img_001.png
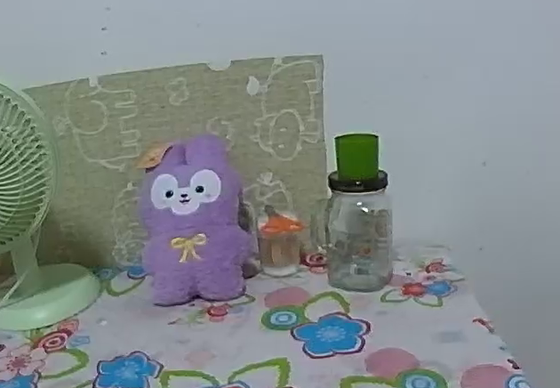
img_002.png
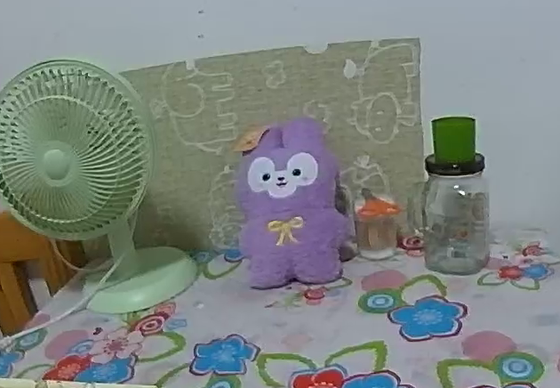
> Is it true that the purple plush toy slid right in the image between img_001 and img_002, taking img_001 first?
yes
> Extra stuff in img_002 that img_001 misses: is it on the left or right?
left
